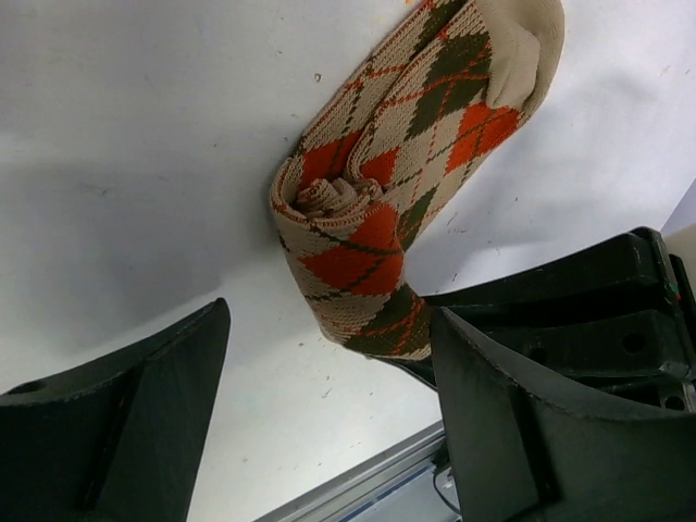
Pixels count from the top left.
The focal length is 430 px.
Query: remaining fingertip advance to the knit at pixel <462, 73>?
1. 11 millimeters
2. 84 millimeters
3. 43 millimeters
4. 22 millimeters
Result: 2
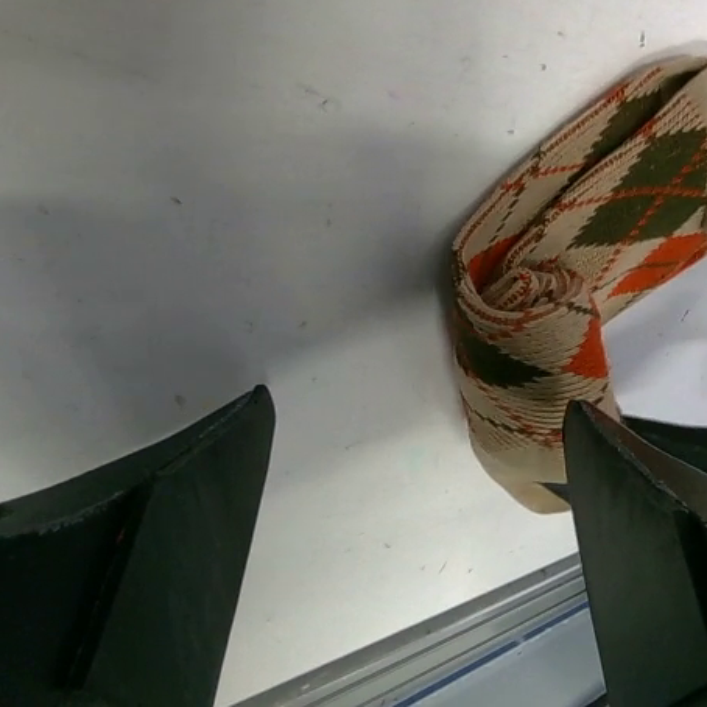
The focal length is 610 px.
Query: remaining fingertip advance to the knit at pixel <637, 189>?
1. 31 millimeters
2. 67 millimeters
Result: 2
